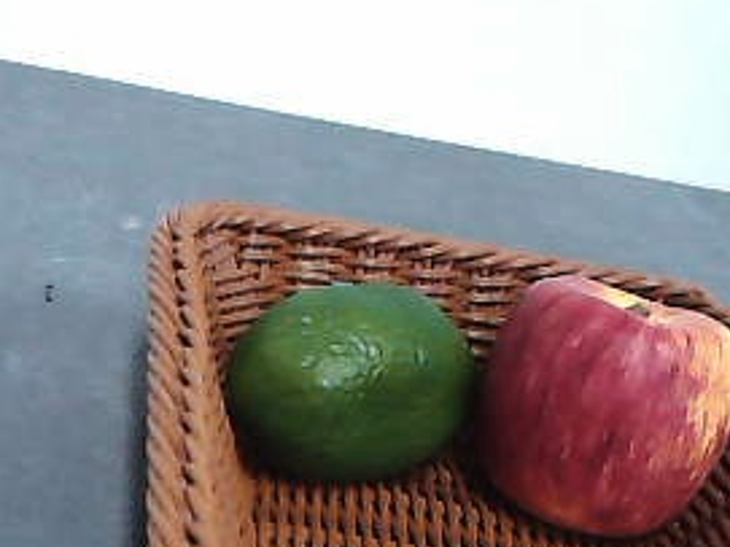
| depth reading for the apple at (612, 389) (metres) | 0.33 |
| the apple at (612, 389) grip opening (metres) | 0.07 |
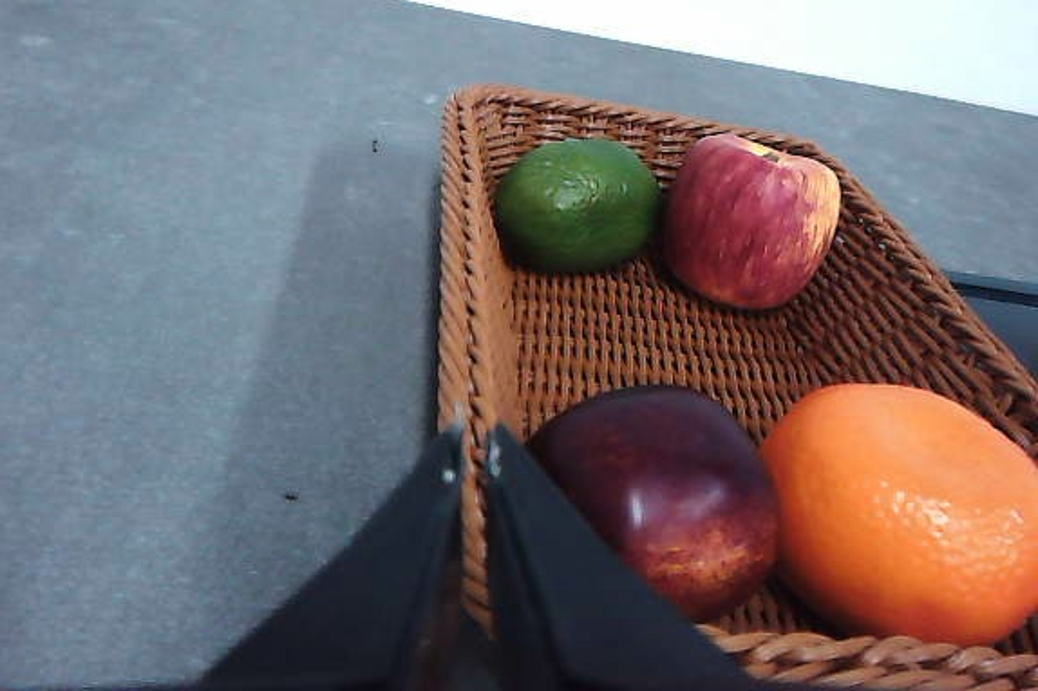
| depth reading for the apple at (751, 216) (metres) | 0.33 |
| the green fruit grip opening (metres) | 0.07 |
